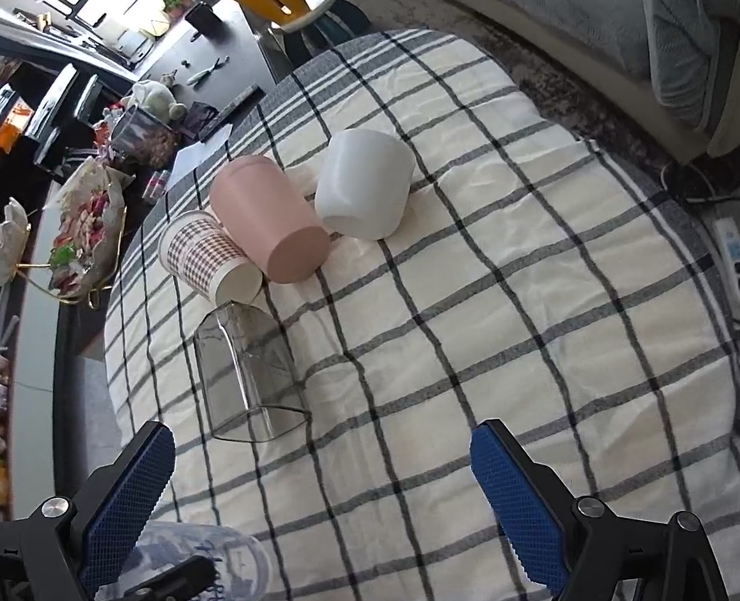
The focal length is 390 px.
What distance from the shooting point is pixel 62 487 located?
1059 millimetres

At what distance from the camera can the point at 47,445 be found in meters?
1.10

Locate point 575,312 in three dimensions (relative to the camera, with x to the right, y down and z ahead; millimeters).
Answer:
(127, 6, 219)

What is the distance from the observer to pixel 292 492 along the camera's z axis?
0.27 m

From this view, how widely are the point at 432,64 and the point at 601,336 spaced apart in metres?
0.29

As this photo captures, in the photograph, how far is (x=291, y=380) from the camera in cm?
27.9

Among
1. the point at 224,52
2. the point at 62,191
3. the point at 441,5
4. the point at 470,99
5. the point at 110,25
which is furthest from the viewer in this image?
the point at 110,25

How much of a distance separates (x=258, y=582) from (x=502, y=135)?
34.9cm

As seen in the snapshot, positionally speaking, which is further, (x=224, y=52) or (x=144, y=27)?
(x=144, y=27)

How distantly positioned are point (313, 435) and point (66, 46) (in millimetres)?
3586

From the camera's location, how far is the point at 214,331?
0.27 metres

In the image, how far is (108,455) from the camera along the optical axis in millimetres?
1195

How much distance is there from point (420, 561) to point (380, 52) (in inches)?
18.57

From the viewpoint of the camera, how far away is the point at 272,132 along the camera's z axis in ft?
1.37

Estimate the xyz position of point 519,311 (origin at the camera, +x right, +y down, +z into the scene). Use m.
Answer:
(0.095, 0.007, 0.237)

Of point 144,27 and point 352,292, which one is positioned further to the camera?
point 144,27

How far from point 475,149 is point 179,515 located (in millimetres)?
422

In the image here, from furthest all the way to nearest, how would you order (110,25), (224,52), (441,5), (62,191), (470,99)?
(110,25) > (441,5) > (224,52) > (62,191) > (470,99)

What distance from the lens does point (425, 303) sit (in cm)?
27.0

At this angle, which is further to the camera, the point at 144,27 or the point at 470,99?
the point at 144,27

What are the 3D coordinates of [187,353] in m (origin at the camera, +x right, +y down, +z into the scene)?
(-0.185, 0.054, 0.369)

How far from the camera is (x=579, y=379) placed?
0.21 metres

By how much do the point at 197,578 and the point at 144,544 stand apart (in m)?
0.04
